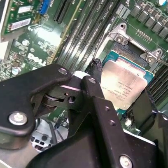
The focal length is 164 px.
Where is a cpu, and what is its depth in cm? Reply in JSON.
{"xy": [122, 85], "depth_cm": 15.1}
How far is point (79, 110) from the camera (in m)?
0.113
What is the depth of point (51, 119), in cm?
27.7
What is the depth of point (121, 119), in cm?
24.7
